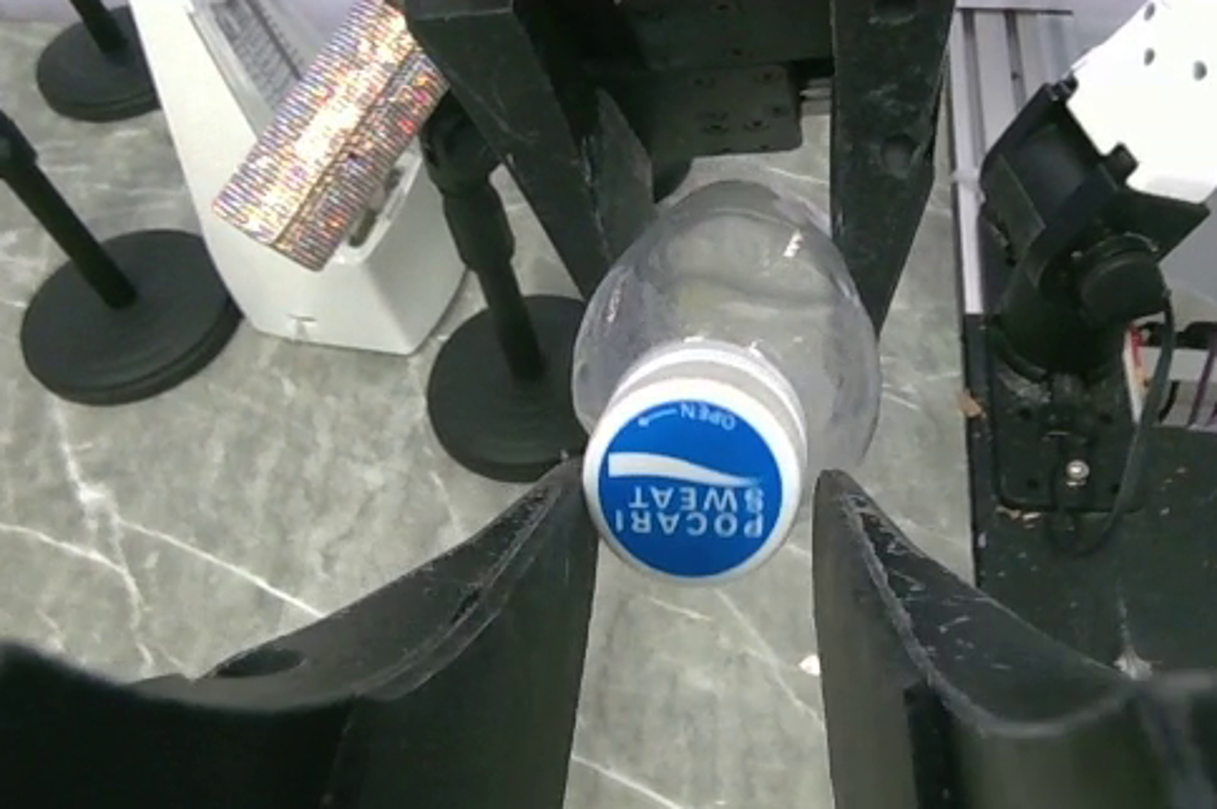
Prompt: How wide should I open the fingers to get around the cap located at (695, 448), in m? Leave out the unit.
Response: 0.029

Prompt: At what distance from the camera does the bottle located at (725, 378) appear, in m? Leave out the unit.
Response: 0.128

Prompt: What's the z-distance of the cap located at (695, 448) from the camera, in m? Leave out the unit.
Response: 0.126

